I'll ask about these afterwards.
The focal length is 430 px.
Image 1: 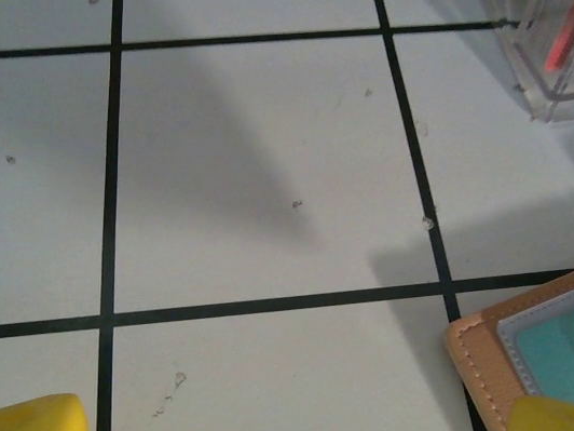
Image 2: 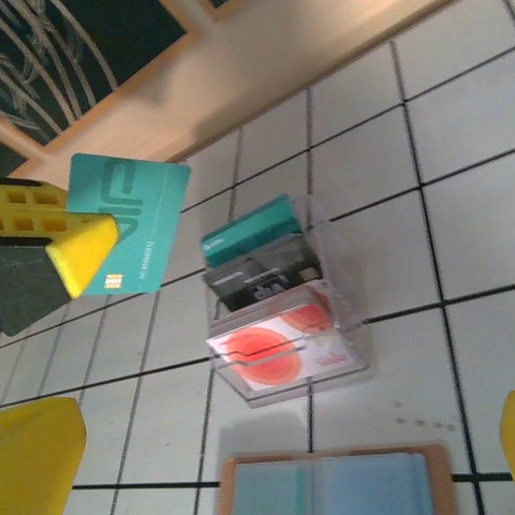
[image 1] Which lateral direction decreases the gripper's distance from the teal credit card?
Right
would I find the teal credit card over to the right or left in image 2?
Left
